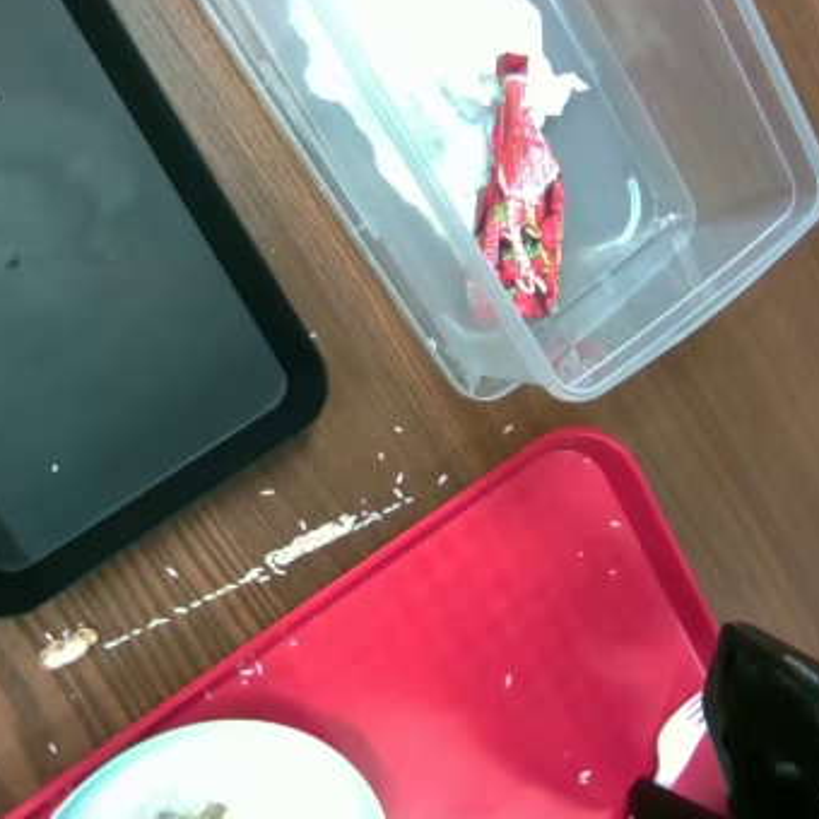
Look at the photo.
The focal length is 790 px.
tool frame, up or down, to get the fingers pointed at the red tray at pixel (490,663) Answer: down
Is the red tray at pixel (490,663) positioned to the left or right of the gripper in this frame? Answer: right
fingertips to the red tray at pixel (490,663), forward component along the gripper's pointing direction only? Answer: 24.9 cm
